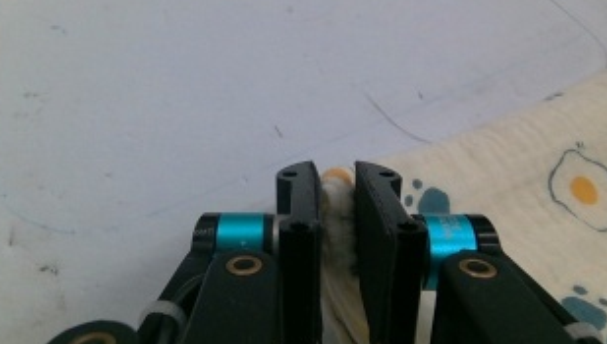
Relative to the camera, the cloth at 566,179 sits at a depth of 135 mm.
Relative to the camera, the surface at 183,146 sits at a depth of 145 mm.
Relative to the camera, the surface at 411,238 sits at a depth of 76 mm.
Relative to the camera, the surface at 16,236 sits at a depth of 118 mm.
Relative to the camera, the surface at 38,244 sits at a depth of 118 mm.
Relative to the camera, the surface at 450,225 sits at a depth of 80 mm.
